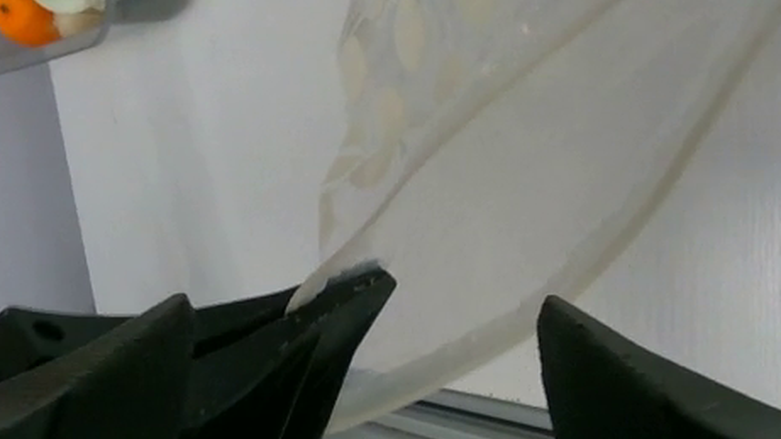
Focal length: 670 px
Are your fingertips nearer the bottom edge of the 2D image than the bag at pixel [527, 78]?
Yes.

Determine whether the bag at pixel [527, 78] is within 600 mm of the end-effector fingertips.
Yes.

